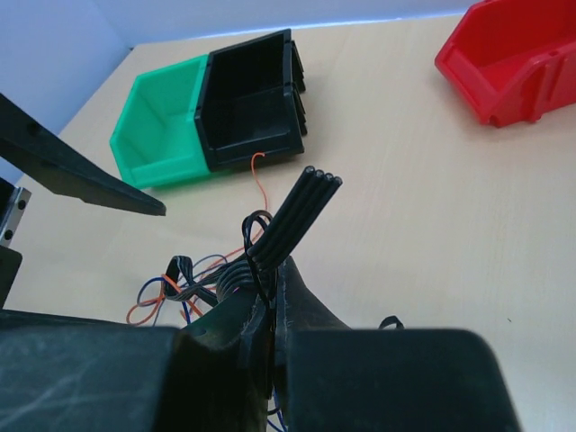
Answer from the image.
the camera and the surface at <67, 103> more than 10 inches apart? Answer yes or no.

yes

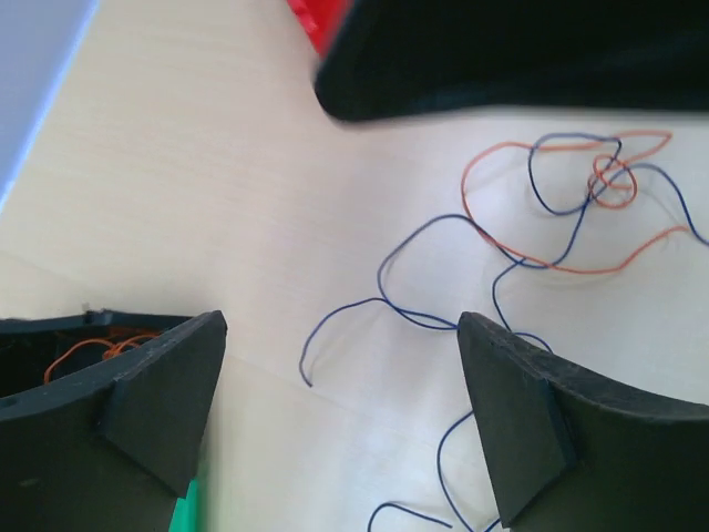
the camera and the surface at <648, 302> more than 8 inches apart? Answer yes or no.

yes

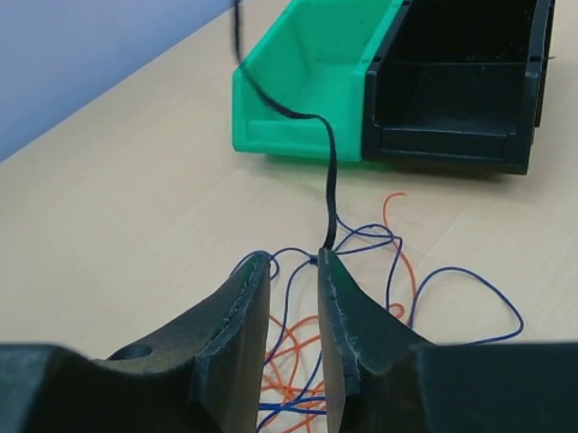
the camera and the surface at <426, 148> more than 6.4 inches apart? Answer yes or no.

yes

